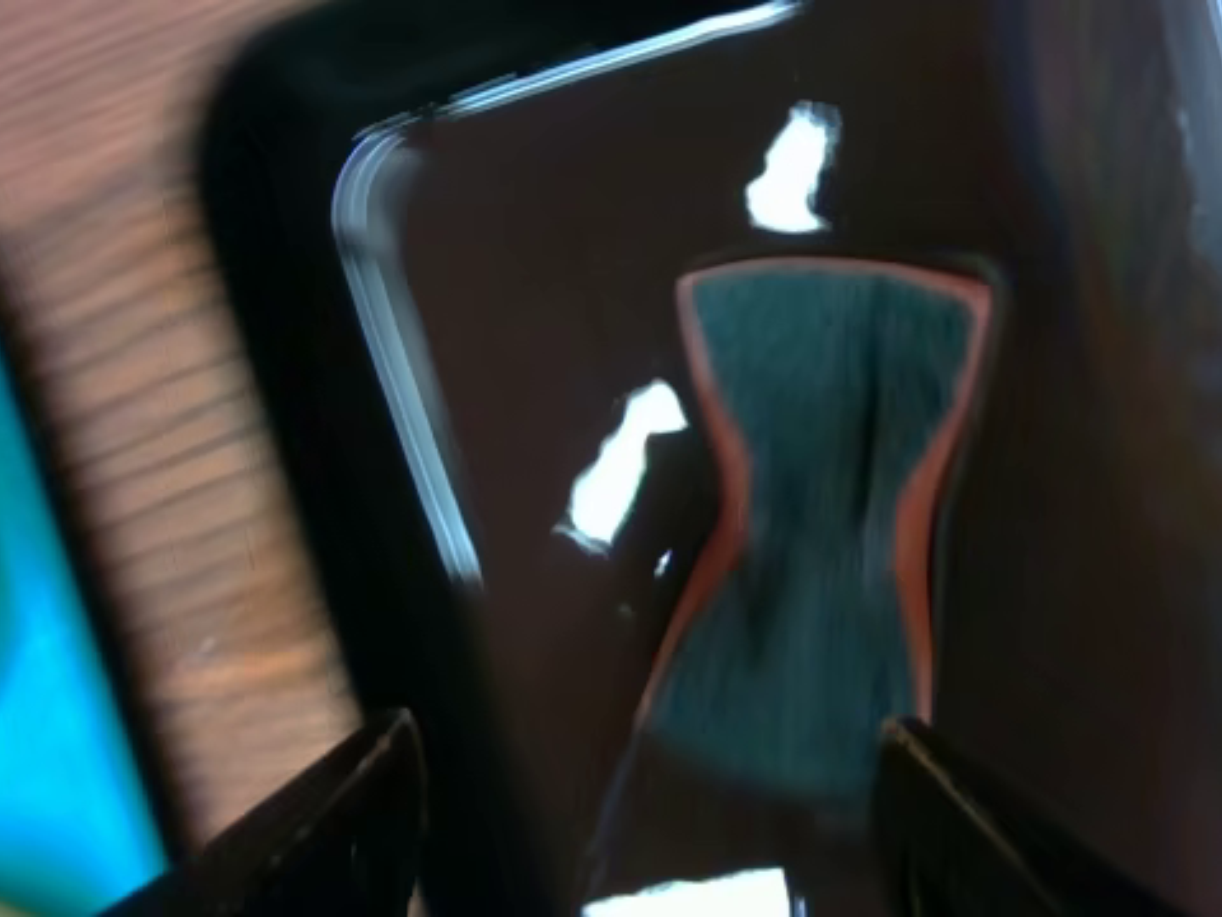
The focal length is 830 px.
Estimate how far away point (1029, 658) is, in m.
0.162
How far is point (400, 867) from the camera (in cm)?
8.8
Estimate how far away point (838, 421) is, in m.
0.134
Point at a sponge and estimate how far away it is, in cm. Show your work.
Pixel: (836, 342)
Opposite edges: (761, 786), (841, 257)
Size in pixels = √((841 − 761)² + (786 − 257)²) = 535 px
Actual size ≈ 9.1 cm
Distance from the camera = focal length × actual size / size in pixels = 830 × 9.1 / 535 = 14.1 cm
